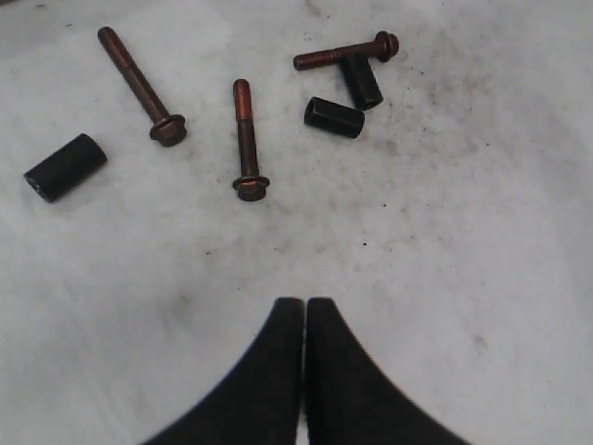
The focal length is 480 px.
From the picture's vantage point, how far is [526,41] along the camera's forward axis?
1.264ft

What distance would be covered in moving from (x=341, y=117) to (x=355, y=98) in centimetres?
2.6

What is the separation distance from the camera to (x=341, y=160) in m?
0.30

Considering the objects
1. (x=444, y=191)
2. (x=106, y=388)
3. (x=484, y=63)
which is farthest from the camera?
(x=484, y=63)

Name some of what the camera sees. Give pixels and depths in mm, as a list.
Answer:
- loose black sleeve (66, 165): 229 mm

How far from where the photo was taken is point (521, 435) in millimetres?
291

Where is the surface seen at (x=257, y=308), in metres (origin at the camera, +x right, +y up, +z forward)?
(-0.020, -0.045, 0.258)

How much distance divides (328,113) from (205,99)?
7.2cm

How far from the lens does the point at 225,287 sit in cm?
25.5

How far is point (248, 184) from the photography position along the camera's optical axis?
0.848ft

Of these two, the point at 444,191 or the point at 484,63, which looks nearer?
the point at 444,191

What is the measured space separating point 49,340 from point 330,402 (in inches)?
7.46

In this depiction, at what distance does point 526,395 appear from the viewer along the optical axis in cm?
30.0

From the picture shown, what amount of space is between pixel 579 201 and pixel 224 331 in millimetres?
278

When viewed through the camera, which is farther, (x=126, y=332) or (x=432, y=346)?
(x=432, y=346)

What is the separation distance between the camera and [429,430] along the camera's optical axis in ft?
0.22

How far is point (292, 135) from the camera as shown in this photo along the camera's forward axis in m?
0.29

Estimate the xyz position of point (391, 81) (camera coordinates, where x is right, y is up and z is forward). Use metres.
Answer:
(0.065, 0.097, 0.328)
